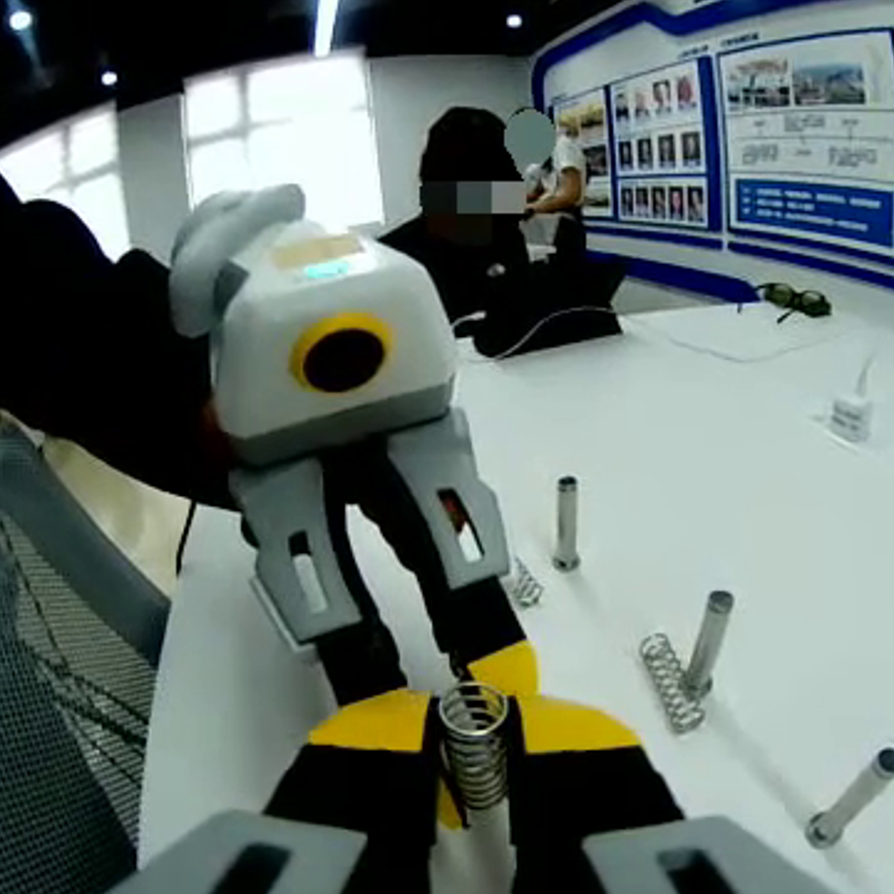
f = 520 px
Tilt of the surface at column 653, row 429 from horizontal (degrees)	0°
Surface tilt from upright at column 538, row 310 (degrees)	5°
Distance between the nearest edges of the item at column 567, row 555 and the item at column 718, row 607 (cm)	10.5 cm
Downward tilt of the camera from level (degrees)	26°
